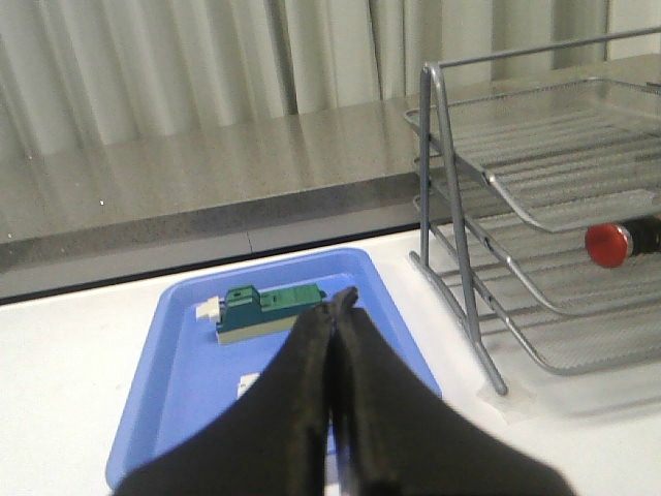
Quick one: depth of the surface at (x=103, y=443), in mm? That's 452 mm.
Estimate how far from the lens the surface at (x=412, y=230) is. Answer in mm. About 753 mm from the camera.
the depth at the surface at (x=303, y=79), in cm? The depth is 124 cm.
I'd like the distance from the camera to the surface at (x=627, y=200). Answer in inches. That's 15 in.
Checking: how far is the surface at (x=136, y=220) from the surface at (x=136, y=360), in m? My estimate is 0.22 m.
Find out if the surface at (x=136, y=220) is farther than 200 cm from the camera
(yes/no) no
